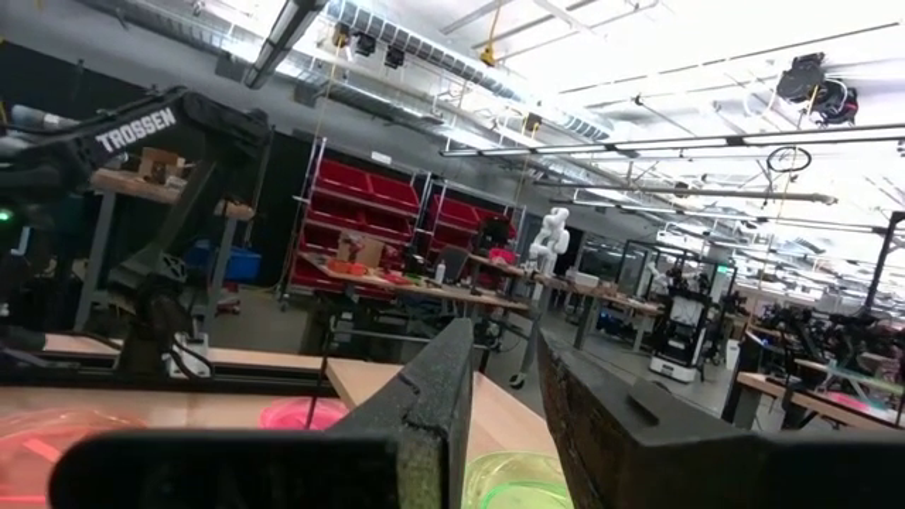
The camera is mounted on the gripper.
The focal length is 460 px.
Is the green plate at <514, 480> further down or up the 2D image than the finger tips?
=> In the 2D image, the green plate at <514, 480> appears further down.
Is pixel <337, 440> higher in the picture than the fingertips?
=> No.
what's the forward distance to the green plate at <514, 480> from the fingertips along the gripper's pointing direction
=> 140 millimeters forward.
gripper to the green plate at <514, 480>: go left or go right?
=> I'd say right.
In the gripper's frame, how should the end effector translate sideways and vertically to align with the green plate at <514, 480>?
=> It's 29 millimeters right and 194 millimeters down in the gripper's frame.
